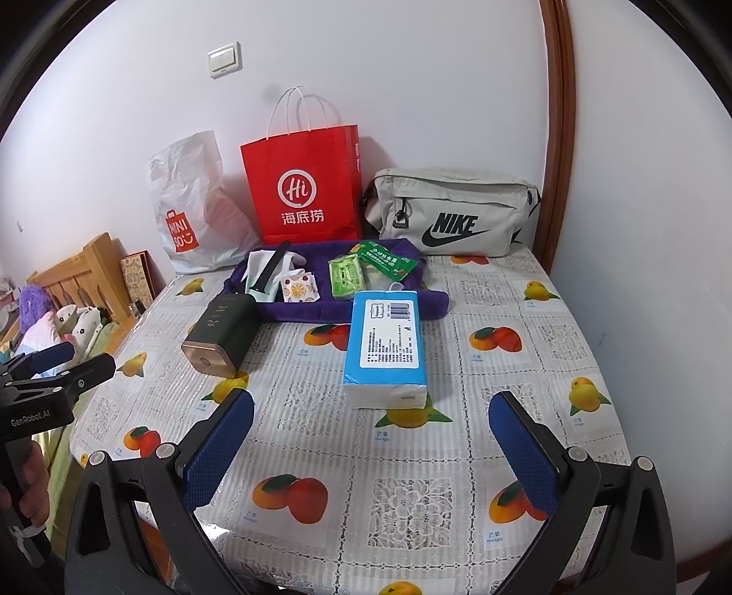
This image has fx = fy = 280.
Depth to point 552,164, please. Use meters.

Depth: 0.525 m.

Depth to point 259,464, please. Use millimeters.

I'd estimate 267 mm.

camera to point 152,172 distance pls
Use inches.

It's roughly 16.5 in from the lens.

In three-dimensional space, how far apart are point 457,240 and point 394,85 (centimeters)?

Straight line: 38.7 cm.

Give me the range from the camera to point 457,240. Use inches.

That's 21.6 in.

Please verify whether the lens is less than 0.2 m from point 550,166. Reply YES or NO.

NO

